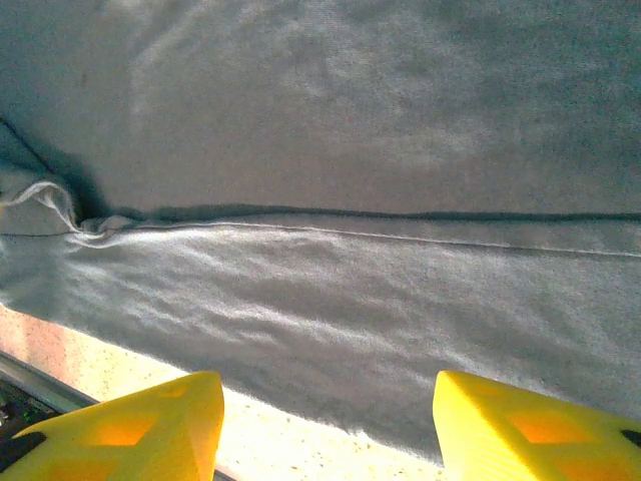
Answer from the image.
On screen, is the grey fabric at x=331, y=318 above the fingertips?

Yes.

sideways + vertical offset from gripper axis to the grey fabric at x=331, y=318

It's 0.003 metres to the right and 0.060 metres down.

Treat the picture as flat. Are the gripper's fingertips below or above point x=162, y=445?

The gripper's fingertips appear above point x=162, y=445 in the picture.

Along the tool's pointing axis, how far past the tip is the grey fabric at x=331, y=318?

About 0.108 metres along the axis.

